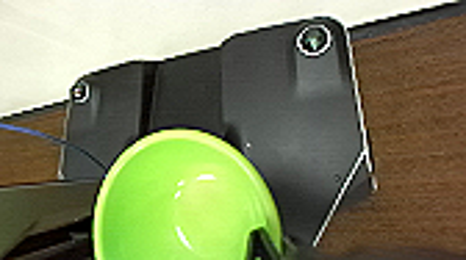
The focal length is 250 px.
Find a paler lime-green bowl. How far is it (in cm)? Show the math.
Position in the image: (184, 200)
Opposite edges: (98, 195), (270, 195)
Apparent size = 270 - 98 = 172 px
True size ≈ 11.2 cm
Depth = focal length * true size / apparent size = 250 * 11.2 / 172 = 16.3 cm
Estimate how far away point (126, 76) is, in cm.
57.8
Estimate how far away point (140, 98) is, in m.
0.549
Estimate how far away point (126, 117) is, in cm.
55.1
